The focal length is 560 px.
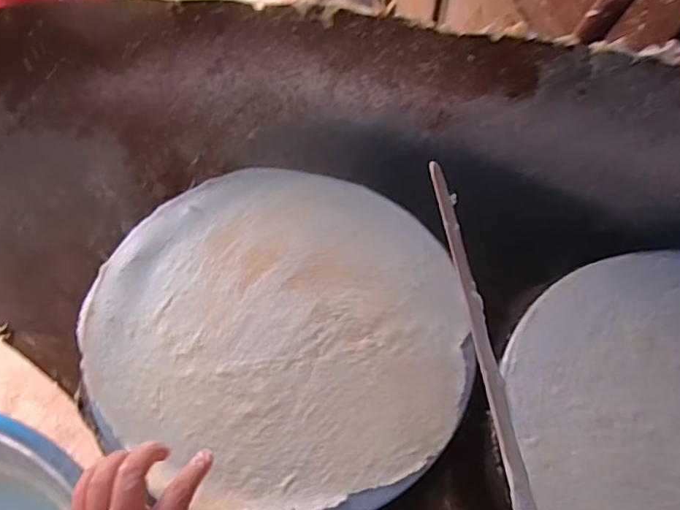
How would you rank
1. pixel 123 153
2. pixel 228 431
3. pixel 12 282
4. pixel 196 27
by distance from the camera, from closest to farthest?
pixel 228 431 < pixel 196 27 < pixel 123 153 < pixel 12 282

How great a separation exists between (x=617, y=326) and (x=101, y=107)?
2.211 ft

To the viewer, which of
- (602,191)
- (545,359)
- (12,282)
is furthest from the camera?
(12,282)

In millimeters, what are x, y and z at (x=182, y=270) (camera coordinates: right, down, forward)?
(-165, 17, 572)

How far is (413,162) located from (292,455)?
1.547ft

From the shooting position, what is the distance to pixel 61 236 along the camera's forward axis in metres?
0.914

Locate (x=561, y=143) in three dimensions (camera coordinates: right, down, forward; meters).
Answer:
(0.258, -0.129, 0.694)

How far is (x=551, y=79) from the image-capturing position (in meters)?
0.625

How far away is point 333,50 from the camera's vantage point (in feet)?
2.169

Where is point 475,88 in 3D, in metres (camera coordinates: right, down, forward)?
(0.150, -0.187, 0.663)

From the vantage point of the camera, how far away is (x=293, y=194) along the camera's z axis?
2.052 feet

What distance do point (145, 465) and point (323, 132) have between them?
0.527 m

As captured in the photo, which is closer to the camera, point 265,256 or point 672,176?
point 265,256

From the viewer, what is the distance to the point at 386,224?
0.620m

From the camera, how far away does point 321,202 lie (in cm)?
62.5

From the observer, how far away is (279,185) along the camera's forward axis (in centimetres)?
63.4

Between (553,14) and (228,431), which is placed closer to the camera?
(228,431)

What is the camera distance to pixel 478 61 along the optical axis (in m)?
0.618

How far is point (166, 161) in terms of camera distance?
0.852m

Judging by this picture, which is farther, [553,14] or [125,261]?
[553,14]

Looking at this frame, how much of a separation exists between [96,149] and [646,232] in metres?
0.764

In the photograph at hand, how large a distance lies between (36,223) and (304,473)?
2.125ft

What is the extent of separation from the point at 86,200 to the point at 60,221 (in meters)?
0.065
